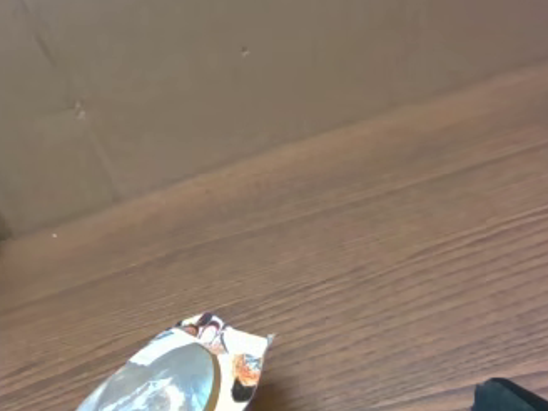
Q1. How far is the point at (119,263) from me, looking through this camera?
A1. The depth is 50.3 centimetres.

Q2. which of the point at (271,301) and the point at (251,55) does the camera see from farther away
A2. I'd go with the point at (251,55).

Q3. Distance of the point at (281,40) from the lens?
A3. Approximately 56.9 centimetres.

Q4. Does the point at (102,363) sit beyond the 20 centimetres mark from the camera? Yes or no?
A4. Yes.

Q5. Estimate the distance between the camera and the point at (365,76).
A5. Somewhere near 59.5 centimetres.

Q6. How far off is the point at (532,258) from whoever took this picture?
A6. The depth is 35.5 centimetres.

